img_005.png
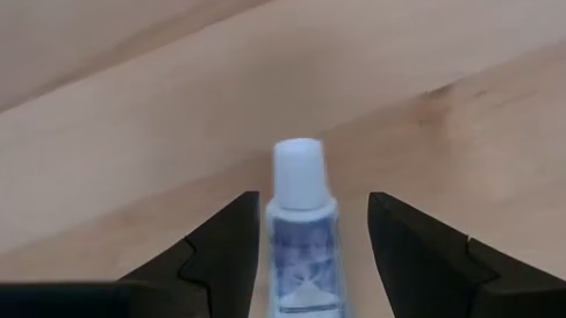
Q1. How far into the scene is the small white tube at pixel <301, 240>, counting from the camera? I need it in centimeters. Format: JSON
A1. {"value_cm": 13.0}

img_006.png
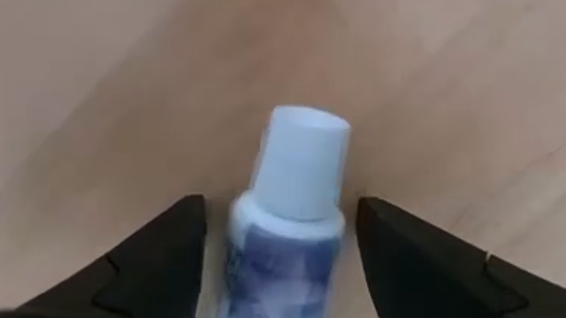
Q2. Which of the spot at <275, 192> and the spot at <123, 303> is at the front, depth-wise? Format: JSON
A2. {"value": "spot at <123, 303>"}

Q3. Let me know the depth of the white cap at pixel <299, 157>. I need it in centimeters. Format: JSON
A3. {"value_cm": 10.3}

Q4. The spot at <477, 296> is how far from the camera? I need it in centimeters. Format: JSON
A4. {"value_cm": 6.5}

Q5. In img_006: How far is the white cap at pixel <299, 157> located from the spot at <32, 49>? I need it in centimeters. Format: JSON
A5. {"value_cm": 6.2}

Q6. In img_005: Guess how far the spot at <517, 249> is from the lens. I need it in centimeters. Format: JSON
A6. {"value_cm": 14.5}

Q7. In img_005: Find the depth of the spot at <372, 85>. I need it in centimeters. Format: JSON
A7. {"value_cm": 12.8}

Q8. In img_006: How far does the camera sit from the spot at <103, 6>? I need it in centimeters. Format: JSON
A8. {"value_cm": 9.5}

